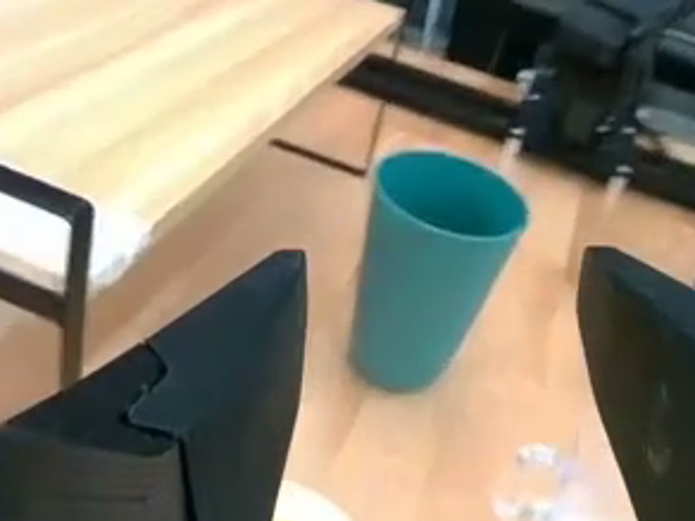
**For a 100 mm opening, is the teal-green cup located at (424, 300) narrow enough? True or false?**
true

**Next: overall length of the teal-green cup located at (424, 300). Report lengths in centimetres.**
about 13.1 cm

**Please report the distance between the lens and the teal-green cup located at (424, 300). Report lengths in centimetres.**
about 39.7 cm

